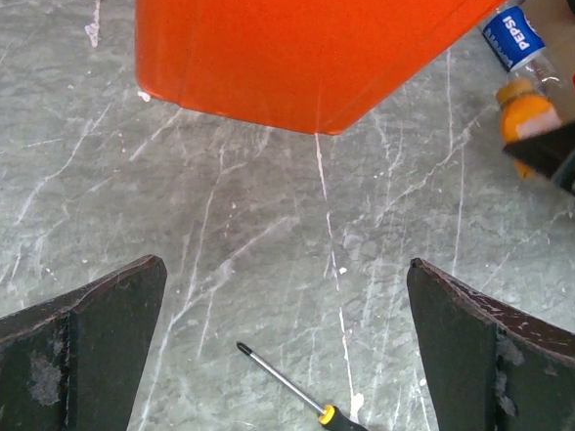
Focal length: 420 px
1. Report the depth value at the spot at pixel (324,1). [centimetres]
about 27.0 centimetres
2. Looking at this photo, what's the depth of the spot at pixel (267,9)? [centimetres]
about 27.5 centimetres
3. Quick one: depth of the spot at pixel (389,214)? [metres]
about 0.475 metres
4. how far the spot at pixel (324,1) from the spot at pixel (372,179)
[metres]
about 0.243 metres
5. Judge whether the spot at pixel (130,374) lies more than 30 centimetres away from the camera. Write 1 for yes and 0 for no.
0
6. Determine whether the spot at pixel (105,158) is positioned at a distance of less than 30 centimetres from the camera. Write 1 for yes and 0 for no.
0
